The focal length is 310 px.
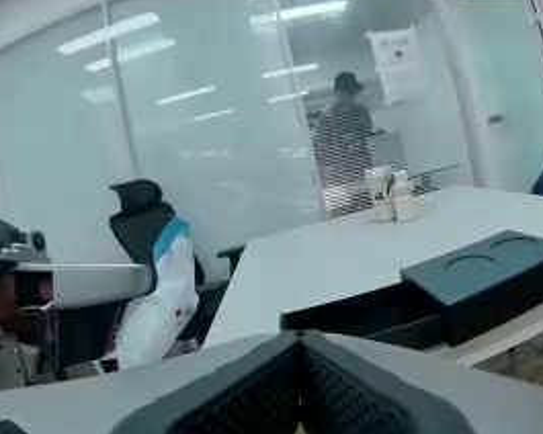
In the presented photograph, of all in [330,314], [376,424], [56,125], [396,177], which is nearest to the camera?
[376,424]

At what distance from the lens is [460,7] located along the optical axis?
5.305 feet

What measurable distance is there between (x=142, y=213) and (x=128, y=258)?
52.3 cm

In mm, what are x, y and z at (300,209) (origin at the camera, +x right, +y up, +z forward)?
(171, 41, 1842)

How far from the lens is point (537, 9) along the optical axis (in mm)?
1531

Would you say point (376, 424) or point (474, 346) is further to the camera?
point (474, 346)

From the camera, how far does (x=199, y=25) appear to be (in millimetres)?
1661

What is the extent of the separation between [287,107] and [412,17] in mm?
1037

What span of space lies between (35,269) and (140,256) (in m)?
1.270

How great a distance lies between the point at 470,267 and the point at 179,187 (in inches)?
65.85

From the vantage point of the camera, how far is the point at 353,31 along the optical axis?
1.649 meters

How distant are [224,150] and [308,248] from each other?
1.005 meters

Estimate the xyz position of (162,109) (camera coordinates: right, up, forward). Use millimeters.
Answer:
(-664, 636, 1756)

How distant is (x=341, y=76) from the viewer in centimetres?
170.3

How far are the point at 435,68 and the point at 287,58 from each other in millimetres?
963

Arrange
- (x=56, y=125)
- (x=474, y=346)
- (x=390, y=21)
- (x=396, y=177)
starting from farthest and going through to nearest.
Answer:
(x=56, y=125) → (x=390, y=21) → (x=396, y=177) → (x=474, y=346)

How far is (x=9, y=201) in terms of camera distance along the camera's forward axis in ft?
6.176

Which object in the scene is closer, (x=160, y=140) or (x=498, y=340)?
(x=498, y=340)

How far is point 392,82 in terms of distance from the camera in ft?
5.591

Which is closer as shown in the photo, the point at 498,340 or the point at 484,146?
the point at 498,340

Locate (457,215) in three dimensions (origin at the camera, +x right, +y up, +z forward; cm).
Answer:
(58.1, -0.8, 87.4)

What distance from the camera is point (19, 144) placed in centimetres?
181.7

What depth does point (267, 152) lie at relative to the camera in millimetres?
1786
